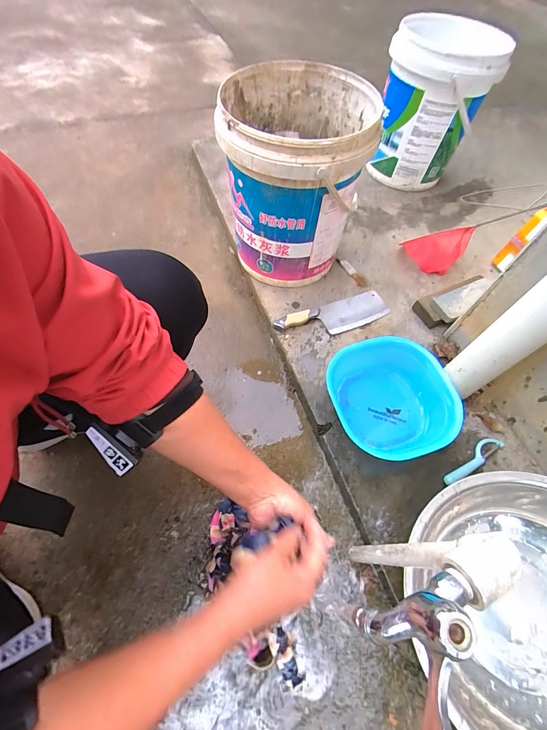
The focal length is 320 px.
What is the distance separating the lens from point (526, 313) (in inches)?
18.82

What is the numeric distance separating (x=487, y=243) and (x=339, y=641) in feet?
3.505

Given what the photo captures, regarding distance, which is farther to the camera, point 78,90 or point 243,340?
point 78,90

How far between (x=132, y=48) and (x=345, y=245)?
5.389 feet

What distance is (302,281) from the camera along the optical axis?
812mm

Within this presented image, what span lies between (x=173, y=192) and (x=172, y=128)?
0.374 metres

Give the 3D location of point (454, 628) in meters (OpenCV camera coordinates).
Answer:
(0.106, 0.155, 0.187)

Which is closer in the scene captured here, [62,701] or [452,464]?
[62,701]

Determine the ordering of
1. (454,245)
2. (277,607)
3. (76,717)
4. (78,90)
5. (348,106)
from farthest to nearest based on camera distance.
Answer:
1. (78,90)
2. (454,245)
3. (348,106)
4. (277,607)
5. (76,717)

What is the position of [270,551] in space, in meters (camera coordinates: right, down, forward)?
(-0.004, 0.199, 0.340)

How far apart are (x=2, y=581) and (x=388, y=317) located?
0.901 m

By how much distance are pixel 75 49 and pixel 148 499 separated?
212.4 cm

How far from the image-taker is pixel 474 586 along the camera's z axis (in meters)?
0.222

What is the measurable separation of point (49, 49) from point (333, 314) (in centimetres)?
200.4

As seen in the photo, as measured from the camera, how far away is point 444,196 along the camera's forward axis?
104.5 cm

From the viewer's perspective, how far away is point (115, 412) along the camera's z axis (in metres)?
0.320

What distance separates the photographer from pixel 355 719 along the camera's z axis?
48.8 centimetres

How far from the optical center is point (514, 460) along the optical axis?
619 mm

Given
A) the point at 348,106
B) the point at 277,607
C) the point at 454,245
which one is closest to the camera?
the point at 277,607

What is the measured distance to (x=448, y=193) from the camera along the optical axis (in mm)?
1057

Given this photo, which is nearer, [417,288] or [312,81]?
[312,81]

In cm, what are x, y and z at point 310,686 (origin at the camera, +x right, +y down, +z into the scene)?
(5.9, 52.2, 51.5)

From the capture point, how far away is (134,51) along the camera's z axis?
1.577 metres
